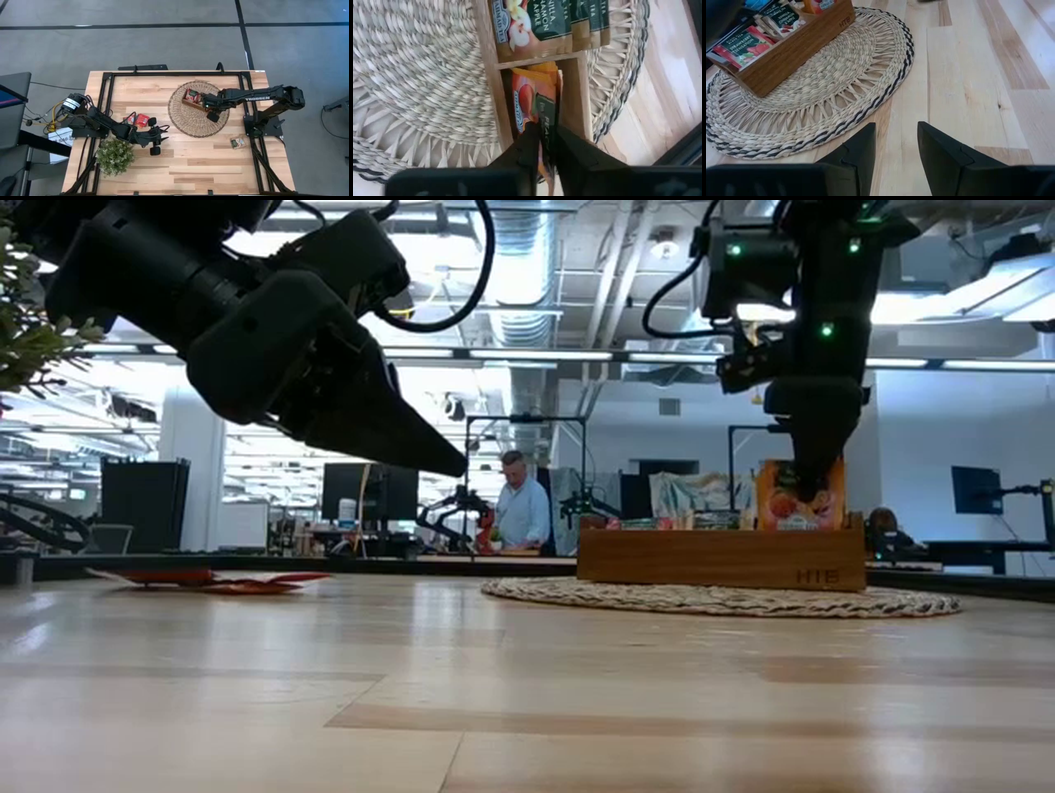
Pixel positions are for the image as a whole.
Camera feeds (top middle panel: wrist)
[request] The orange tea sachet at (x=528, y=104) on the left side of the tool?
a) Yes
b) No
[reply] a
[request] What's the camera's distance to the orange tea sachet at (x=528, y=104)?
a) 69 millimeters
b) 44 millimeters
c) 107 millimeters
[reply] c
